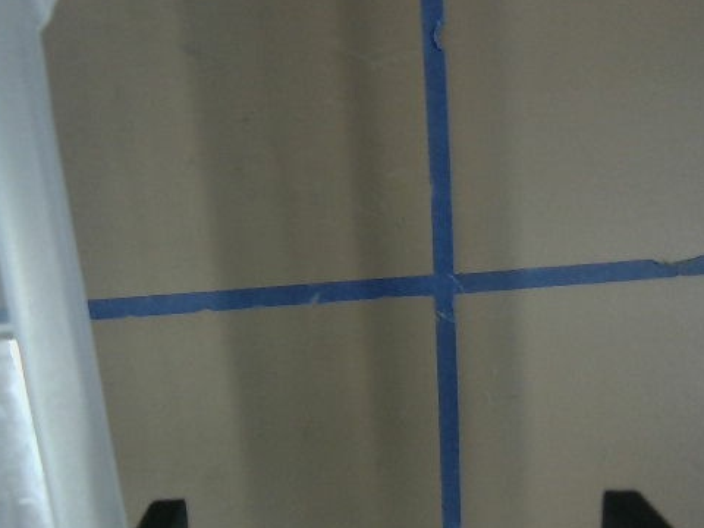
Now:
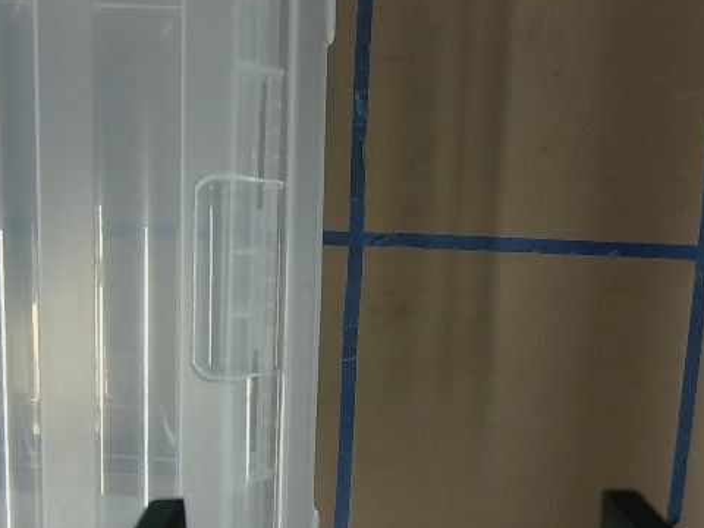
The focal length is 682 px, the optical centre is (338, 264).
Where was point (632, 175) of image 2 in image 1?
[325, 186]
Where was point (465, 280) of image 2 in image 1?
[114, 360]
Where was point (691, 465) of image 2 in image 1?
out of view
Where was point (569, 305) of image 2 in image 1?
[267, 376]
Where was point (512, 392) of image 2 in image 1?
[209, 498]
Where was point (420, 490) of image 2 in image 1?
out of view
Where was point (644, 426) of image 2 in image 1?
[396, 518]
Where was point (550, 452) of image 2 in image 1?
out of view
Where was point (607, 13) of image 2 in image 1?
out of view
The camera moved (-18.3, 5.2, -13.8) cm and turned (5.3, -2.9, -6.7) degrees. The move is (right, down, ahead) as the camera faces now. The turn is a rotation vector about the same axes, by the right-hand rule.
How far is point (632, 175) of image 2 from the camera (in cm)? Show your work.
Match in image 1: (325, 186)
Lens distortion: small
Without the rotation = (325, 186) rotated by (-5.3, 2.9, 6.7) degrees = (365, 250)
Disparity in x = 365 - 632 = -267 px
Pixels from centre = 365 - 338 = 27 px
Depth = (focal length * move right - pixels from centre * move ahead) / disparity = (682 * (-18.3) - 27 * (-13.8)) / (-267) = (-12480.6 - (-372.6)) / (-267) = -12108 / (-267) = 45.3 cm
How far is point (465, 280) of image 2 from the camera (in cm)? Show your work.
Match in image 1: (114, 360)
Lens distortion: small
Without the rotation = (114, 360) rotated by (-5.3, 2.9, 6.7) degrees = (135, 398)
Disparity in x = 135 - 465 = -330 px
Pixels from centre = 135 - 338 = -203 px
Depth = (focal length * move right - pixels from centre * move ahead) / disparity = (682 * (-18.3) - (-203) * (-13.8)) / (-330) = (-12480.6 - 2801.4) / (-330) = -15282 / (-330) = 46.3 cm
